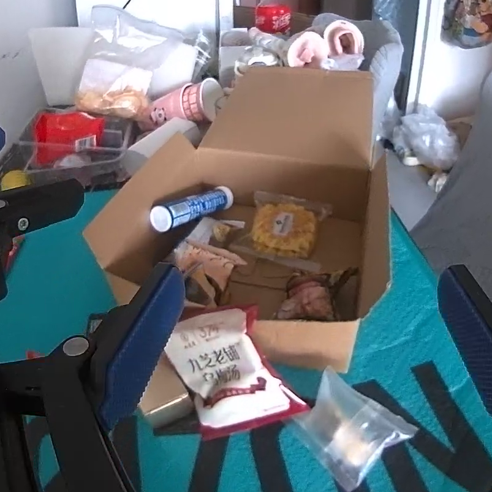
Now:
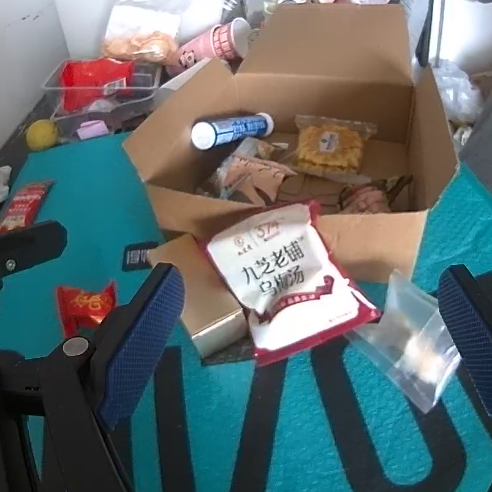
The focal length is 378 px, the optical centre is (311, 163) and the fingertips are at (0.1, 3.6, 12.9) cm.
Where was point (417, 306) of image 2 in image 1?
[347, 401]
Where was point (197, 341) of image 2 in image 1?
[149, 417]
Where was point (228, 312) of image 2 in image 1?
[176, 396]
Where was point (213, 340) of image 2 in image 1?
[163, 417]
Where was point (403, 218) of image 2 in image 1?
[336, 325]
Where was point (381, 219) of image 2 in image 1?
[315, 326]
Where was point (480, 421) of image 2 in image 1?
out of view
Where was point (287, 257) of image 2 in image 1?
[225, 356]
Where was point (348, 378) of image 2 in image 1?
[281, 456]
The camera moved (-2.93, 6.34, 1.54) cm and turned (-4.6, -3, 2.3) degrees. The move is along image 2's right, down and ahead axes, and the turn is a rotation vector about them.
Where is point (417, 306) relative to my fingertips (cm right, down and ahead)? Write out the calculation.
Same point in image 1: (347, 401)
Lens distortion: too large to triangulate
Depth by eye ≈ 25.2 cm
Right of the camera ≈ 7.6 cm
Down from the camera ≈ 10.3 cm
Offset = (right, down, depth) - fingertips = (7.6, 10.3, 25.2) - (0.1, 3.6, 12.9) = (7.5, 6.7, 12.3) cm
Between the fingers? no
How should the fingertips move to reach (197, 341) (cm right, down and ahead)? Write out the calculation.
Same point in image 1: (149, 417)
Lens distortion: too large to triangulate
Depth by eye ≈ 24.1 cm
Right of the camera ≈ -8.2 cm
Down from the camera ≈ 12.7 cm
Offset = (right, down, depth) - fingertips = (-8.2, 12.7, 24.1) - (0.1, 3.6, 12.9) = (-8.3, 9.1, 11.2) cm
Between the fingers? no
